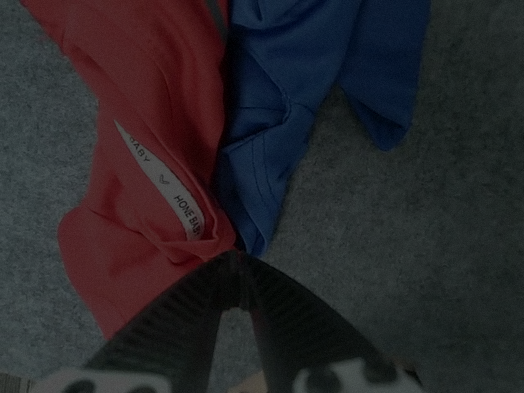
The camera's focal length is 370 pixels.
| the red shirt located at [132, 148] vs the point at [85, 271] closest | The red shirt located at [132, 148]. |
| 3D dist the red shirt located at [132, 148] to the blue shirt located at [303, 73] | 0.080 metres. |
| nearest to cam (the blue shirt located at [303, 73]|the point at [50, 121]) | The blue shirt located at [303, 73]. |
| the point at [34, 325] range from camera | 0.249 metres. |
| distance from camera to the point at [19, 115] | 0.216 metres. |
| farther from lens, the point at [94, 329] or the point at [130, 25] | The point at [94, 329]. |
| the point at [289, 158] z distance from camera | 0.179 metres. |
